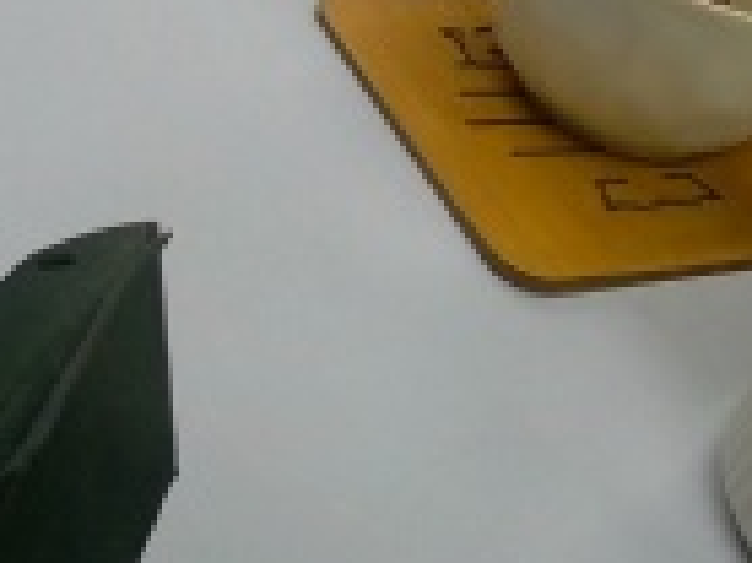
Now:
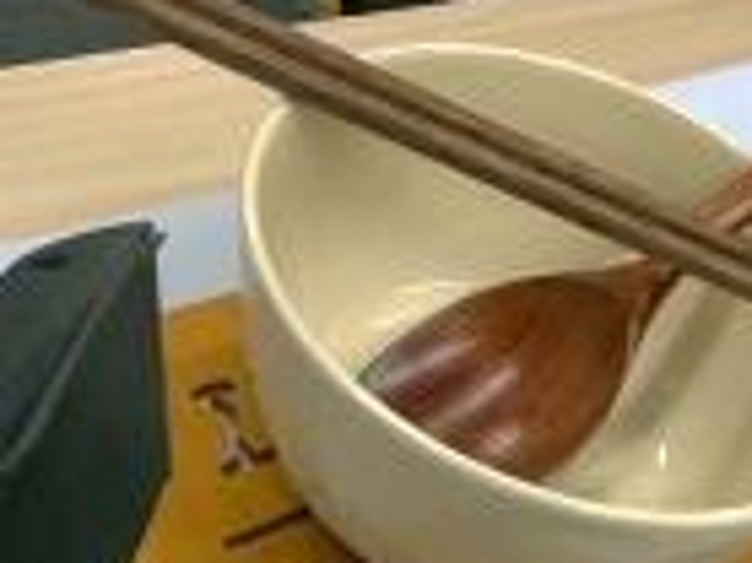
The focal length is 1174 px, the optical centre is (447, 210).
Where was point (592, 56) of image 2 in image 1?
out of view
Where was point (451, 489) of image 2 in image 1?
out of view
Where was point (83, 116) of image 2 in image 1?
out of view
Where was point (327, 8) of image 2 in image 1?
hidden
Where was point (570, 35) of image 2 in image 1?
out of view
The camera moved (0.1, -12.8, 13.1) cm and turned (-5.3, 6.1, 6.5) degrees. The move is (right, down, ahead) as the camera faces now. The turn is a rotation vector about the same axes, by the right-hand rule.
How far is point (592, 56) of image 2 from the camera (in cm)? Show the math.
Match in image 1: out of view, so can't triangulate
Depth by eye ≈ 45.5 cm
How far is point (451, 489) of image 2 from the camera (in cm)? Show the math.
Match in image 1: out of view, so can't triangulate
Depth by eye ≈ 16.9 cm
